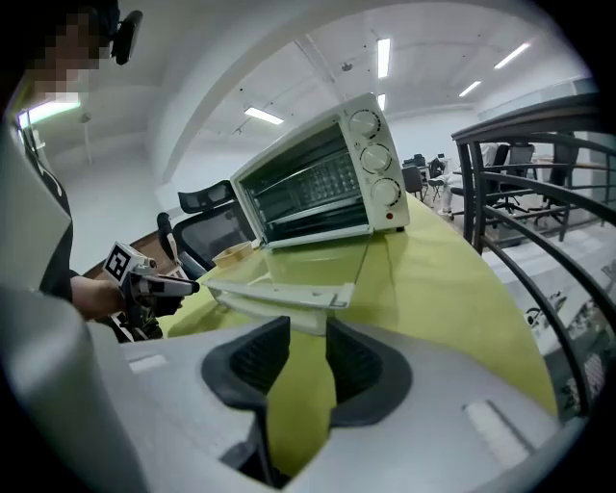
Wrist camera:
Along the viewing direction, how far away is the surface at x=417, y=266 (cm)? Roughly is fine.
18 centimeters
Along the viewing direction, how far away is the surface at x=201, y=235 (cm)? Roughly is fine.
65 centimeters
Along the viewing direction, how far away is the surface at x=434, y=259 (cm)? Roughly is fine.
17 centimeters
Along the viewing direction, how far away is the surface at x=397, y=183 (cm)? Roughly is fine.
22 centimeters
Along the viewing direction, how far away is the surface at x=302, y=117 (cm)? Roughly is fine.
371 centimeters
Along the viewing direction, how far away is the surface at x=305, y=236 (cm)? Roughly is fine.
38 centimeters
